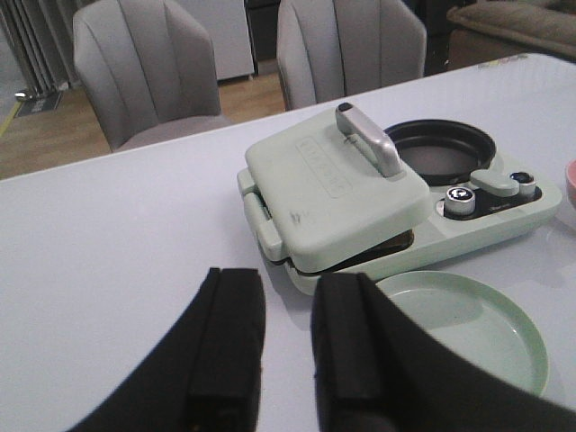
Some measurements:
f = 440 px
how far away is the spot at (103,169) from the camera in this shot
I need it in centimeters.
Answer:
The z-distance from the camera to the spot at (103,169) is 84.6 centimeters.
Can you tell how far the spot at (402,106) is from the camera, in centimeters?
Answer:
The spot at (402,106) has a depth from the camera of 93.2 centimeters.
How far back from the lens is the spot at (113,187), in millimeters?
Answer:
The spot at (113,187) lies at roughly 788 millimeters from the camera.
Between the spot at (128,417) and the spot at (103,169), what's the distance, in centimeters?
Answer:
The actual distance between the spot at (128,417) and the spot at (103,169) is close to 85.4 centimeters.
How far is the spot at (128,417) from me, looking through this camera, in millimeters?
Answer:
In camera coordinates, the spot at (128,417) has a depth of 63 millimeters.
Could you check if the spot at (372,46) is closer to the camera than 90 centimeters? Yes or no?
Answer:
no
